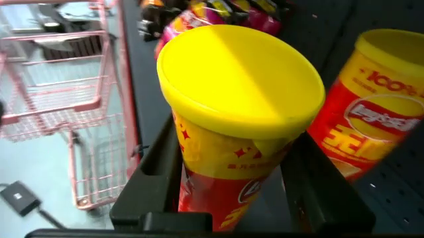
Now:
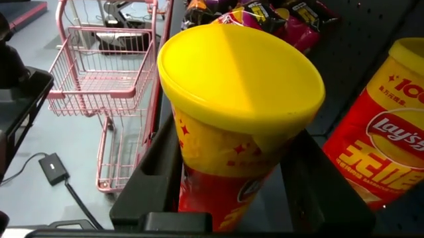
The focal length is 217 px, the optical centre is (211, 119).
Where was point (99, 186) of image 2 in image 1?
[79, 205]
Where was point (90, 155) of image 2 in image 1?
[60, 174]
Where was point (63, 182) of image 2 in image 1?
[35, 210]
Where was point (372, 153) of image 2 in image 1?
[351, 134]
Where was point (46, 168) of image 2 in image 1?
[11, 199]
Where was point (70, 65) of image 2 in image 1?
[14, 82]
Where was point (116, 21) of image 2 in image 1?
[57, 23]
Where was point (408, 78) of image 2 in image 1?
[376, 70]
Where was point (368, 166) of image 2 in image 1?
[350, 145]
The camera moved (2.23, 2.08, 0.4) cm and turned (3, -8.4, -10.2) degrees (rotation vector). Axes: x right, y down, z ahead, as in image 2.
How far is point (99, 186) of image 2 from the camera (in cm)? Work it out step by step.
Match in image 1: (79, 205)
Lens distortion: small
With the camera's turn undone = (79, 205) rotated by (-3, 8.4, 10.2) degrees = (104, 190)
Shift in x = 104 − 99 = 5 px, too small to triangulate
Estimated depth ≈ 116.3 cm
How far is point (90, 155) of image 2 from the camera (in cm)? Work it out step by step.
Match in image 1: (60, 174)
Lens distortion: small
With the camera's turn undone = (60, 174) rotated by (-3, 8.4, 10.2) degrees = (94, 158)
Shift in x = 94 − 90 = 4 px, too small to triangulate
Estimated depth ≈ 142.7 cm
